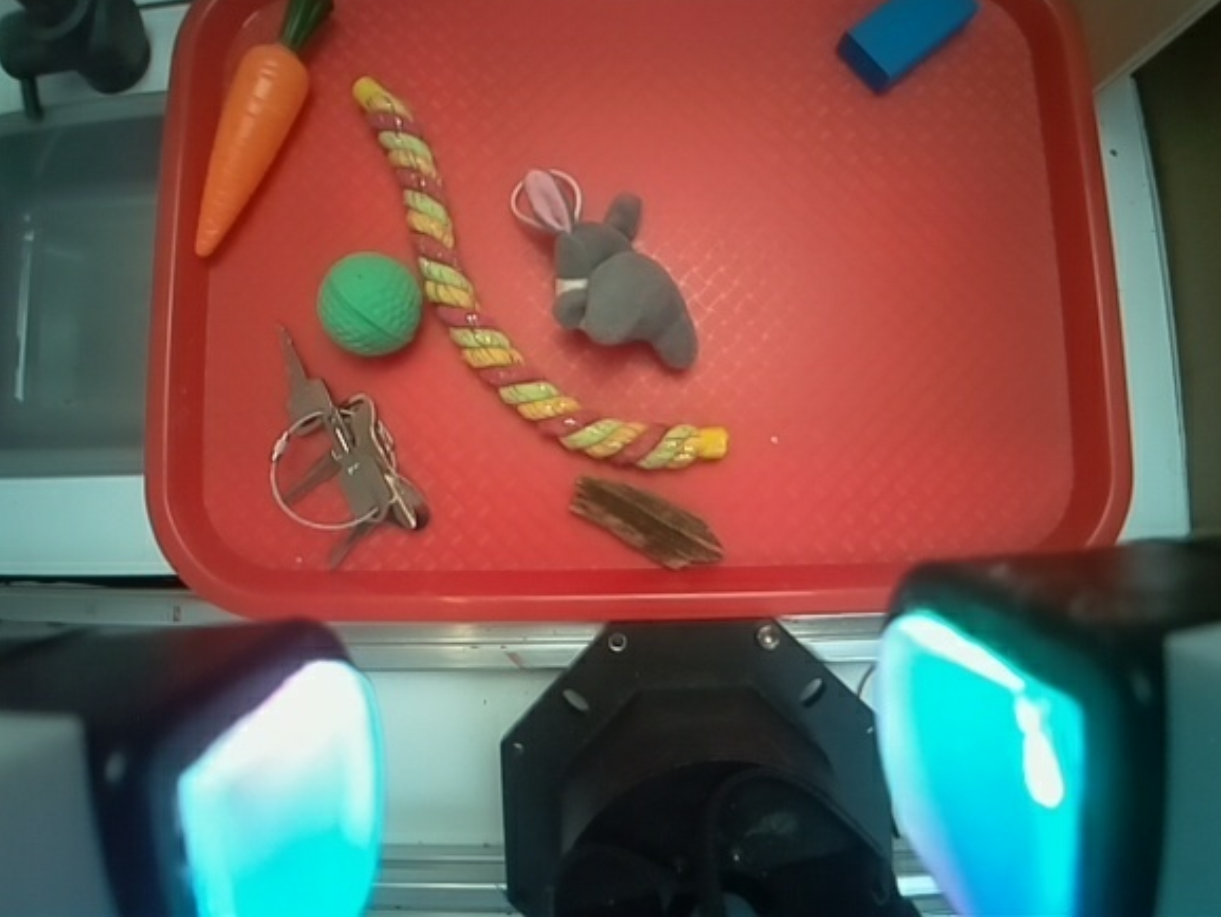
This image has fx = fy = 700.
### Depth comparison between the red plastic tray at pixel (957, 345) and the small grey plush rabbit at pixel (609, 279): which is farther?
The more distant is the red plastic tray.

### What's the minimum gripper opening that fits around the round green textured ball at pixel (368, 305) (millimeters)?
I'd put it at 39 mm.

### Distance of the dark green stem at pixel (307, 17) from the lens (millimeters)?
Somewhere near 296 mm.

